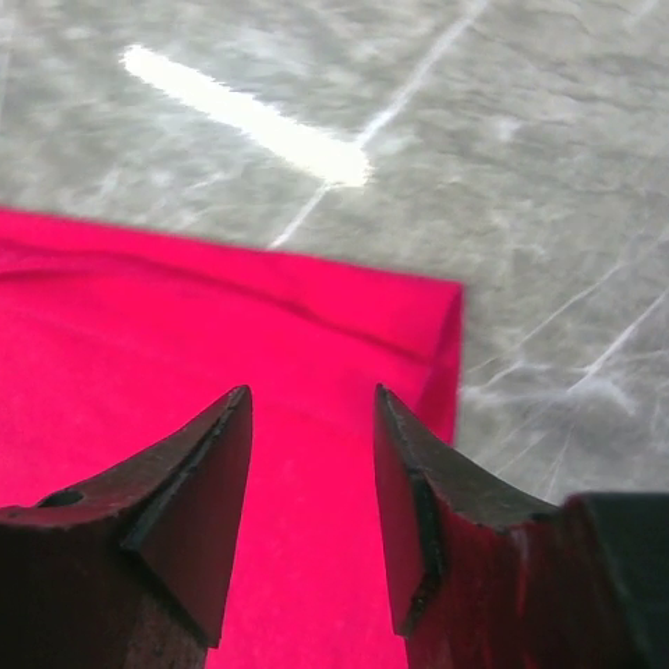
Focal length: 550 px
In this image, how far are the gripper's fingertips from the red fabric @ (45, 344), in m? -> Around 0.164 meters.
